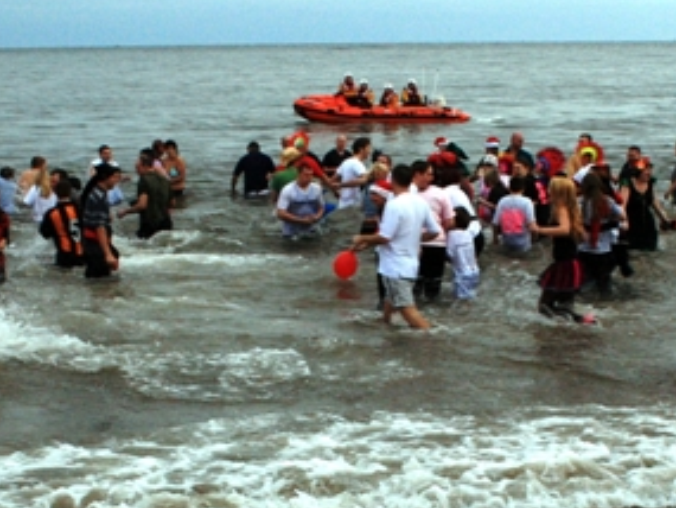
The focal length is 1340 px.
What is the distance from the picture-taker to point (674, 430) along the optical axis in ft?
27.8

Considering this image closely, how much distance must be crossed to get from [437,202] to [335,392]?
12.0 feet

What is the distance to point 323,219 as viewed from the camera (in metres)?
18.2

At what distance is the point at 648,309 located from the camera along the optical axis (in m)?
12.9

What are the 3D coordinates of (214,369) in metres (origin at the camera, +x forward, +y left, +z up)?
(10.11, 0.93, -0.87)

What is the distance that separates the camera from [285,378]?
9.82 metres

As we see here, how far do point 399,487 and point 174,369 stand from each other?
339 centimetres

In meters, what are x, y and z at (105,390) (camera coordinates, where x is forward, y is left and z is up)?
(9.43, 1.65, -0.97)

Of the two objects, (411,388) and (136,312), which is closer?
(411,388)

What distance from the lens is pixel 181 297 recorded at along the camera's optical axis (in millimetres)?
13446

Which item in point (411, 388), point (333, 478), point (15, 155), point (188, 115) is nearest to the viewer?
point (333, 478)

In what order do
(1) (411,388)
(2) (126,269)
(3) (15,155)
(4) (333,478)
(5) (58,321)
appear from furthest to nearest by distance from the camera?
1. (3) (15,155)
2. (2) (126,269)
3. (5) (58,321)
4. (1) (411,388)
5. (4) (333,478)

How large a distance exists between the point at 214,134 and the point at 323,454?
118ft

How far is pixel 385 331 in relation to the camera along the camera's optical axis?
1159cm

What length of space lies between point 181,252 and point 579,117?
36.8 m

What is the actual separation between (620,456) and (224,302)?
612 centimetres

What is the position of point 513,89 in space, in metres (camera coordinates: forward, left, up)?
(79.89, -10.16, 9.57)

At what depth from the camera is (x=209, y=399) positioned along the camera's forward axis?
916 centimetres

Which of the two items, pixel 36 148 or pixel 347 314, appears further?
pixel 36 148

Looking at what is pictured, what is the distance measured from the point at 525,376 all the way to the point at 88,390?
10.5ft

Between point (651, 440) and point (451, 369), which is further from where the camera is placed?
point (451, 369)

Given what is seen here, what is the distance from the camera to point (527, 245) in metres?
15.2

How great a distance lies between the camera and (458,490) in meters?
7.09
